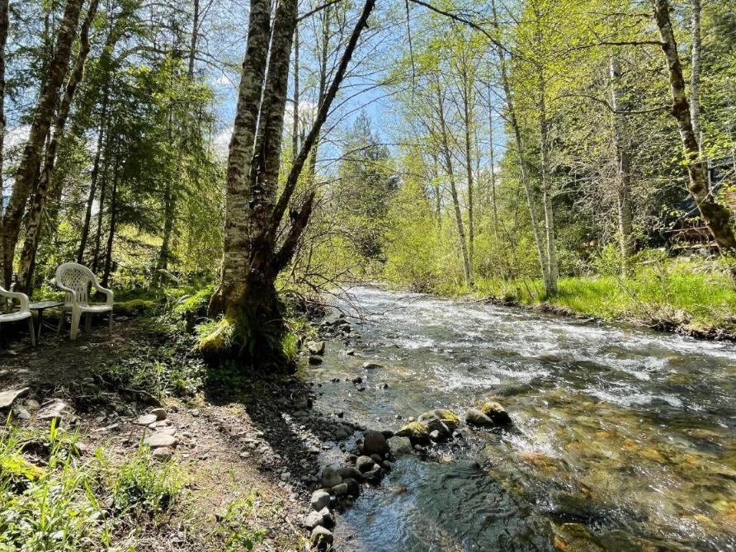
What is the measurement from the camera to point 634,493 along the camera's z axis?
3287 millimetres

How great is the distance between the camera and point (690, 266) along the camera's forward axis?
8672 millimetres

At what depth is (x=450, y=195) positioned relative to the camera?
18.2 m

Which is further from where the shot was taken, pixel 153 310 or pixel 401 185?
pixel 401 185

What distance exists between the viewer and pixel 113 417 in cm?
315

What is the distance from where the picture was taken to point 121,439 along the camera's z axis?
2851 millimetres

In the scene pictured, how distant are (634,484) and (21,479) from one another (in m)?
4.28

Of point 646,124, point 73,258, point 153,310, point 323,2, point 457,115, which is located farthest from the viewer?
point 457,115

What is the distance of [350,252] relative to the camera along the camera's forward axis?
362 inches

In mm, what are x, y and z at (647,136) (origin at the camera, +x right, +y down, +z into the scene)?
(9072, -4722, 13220)

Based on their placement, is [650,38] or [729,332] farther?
[650,38]

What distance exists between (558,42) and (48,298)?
1190 centimetres

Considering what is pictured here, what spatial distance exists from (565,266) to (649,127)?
5.66m

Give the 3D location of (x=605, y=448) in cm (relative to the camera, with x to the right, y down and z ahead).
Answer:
(216, 158, 393)

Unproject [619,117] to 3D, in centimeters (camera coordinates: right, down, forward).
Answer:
(772, -506, 1236)

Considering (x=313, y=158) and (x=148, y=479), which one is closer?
(x=148, y=479)

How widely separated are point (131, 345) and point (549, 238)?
11509mm

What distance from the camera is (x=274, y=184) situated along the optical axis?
211 inches

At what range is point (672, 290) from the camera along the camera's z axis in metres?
8.70

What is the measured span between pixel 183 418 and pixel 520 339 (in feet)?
22.2

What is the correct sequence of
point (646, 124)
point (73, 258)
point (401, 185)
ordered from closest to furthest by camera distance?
point (73, 258), point (646, 124), point (401, 185)

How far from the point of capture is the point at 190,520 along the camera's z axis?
216 centimetres

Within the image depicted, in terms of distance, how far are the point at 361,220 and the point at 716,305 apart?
6910 millimetres
